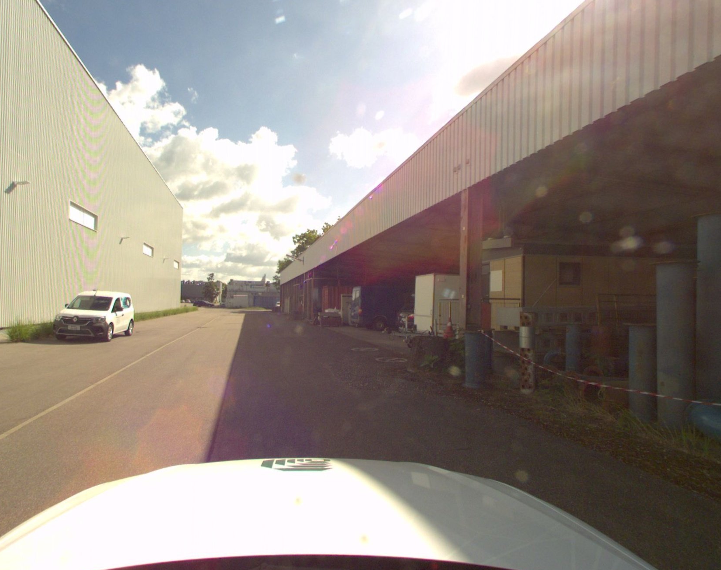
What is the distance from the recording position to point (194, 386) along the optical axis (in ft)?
23.4

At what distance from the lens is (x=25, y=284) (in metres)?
16.2

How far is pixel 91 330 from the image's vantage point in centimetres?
1293

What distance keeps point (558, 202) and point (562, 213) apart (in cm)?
232

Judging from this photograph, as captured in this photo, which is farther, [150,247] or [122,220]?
[150,247]

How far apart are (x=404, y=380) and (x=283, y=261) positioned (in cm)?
6528

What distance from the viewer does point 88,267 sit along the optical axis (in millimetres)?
23200

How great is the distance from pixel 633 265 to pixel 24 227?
2157 cm

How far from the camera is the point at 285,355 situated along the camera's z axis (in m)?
11.6

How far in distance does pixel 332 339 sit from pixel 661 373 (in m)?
12.2

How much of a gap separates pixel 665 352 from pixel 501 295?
6.36m

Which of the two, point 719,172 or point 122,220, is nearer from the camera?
point 719,172

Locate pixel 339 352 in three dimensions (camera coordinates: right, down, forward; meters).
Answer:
(-0.75, 2.00, 12.83)

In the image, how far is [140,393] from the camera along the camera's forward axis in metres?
6.60

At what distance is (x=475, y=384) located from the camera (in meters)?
7.75

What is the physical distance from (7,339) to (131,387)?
9212mm

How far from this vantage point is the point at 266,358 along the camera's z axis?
11.0 meters

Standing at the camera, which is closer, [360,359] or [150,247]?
[360,359]

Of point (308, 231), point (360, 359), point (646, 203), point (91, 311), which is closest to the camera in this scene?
point (360, 359)

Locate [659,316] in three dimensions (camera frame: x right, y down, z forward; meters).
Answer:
(3.42, 0.38, 5.67)

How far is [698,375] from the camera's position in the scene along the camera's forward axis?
18.8ft

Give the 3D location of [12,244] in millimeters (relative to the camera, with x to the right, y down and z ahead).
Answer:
(-14271, -1684, 15203)

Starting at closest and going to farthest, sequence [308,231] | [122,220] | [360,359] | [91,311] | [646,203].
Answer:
1. [360,359]
2. [91,311]
3. [646,203]
4. [122,220]
5. [308,231]
